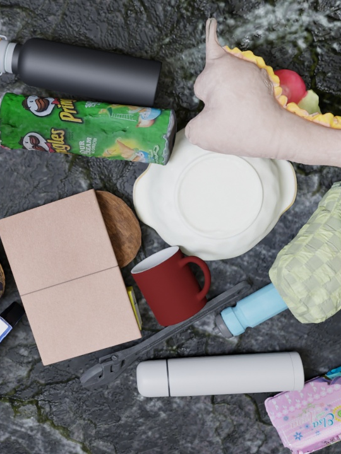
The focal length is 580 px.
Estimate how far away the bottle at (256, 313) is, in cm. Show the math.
Edge pixels: (218, 329), (280, 295)
Real span across the line of sight ≈ 9.6 cm
Span in the image = sqrt((280 - 218)^2 + (329 - 295)^2) = 71 px
Distance from the camera = focal length * real span / span in the image = 580 * 9.6 / 71 = 78.4 cm
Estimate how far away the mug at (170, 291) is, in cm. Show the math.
Edge pixels: (158, 251), (194, 315)
Real span across the line of sight ≈ 9.7 cm
Span in the image = sqrt((194 - 158)^2 + (315 - 251)^2) = 73 px
Distance from the camera = focal length * real span / span in the image = 580 * 9.7 / 73 = 77.1 cm
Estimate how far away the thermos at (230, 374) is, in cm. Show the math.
Edge pixels: (137, 379), (303, 371)
Real span across the line of sight ≈ 23.2 cm
Span in the image = sqrt((303 - 137)^2 + (379 - 371)^2) = 166 px
Distance from the camera = focal length * real span / span in the image = 580 * 23.2 / 166 = 81.1 cm
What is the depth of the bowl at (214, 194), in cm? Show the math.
Edge pixels: (138, 176), (278, 221)
Real span across the line of sight ≈ 19.2 cm
Span in the image = sqrt((278 - 138)^2 + (221 - 176)^2) = 147 px
Distance from the camera = focal length * real span / span in the image = 580 * 19.2 / 147 = 75.8 cm
